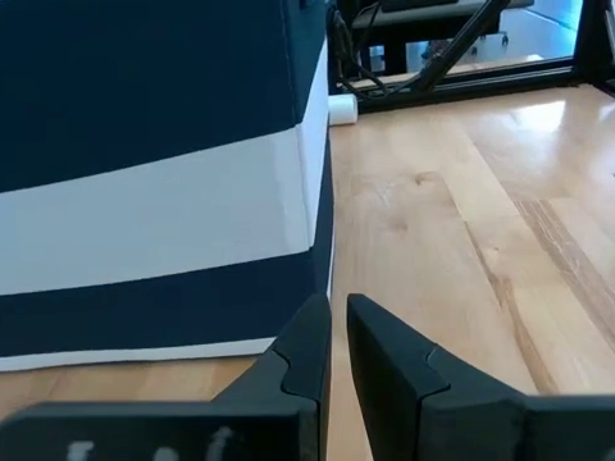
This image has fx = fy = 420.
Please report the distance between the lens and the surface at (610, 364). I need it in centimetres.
22.8 cm.

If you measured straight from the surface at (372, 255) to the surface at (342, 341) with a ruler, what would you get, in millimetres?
91 mm.

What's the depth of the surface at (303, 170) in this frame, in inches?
7.2 in.

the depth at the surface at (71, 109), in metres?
0.155 m.

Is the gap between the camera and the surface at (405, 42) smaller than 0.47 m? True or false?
False.

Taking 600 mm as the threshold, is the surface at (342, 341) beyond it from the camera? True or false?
False.

